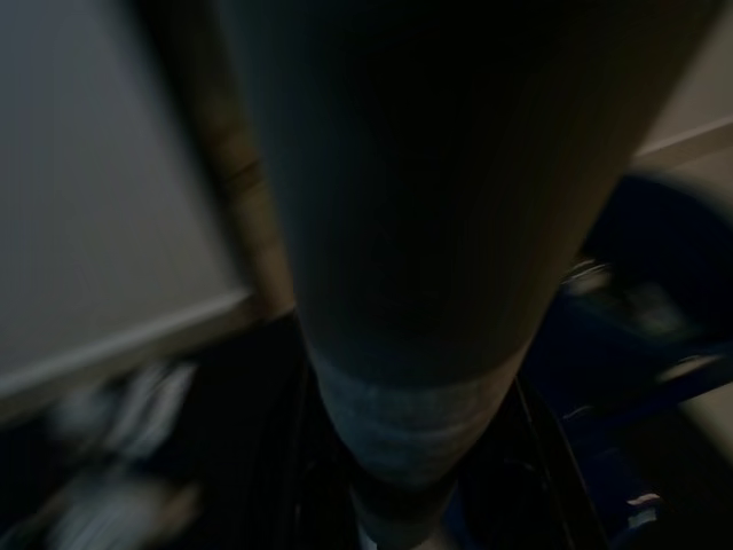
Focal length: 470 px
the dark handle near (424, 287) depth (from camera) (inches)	1.9
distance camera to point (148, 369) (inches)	27.8
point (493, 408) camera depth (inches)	2.5
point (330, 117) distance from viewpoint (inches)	1.6
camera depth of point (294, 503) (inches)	2.4
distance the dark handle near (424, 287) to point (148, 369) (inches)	29.7
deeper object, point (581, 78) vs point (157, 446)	point (157, 446)
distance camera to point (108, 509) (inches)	24.0
